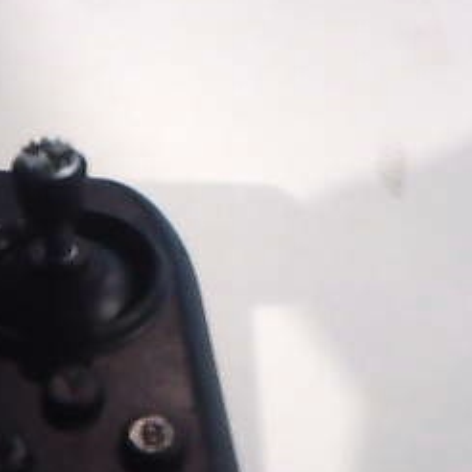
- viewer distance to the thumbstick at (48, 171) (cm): 10.7
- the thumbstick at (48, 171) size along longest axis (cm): 1.7
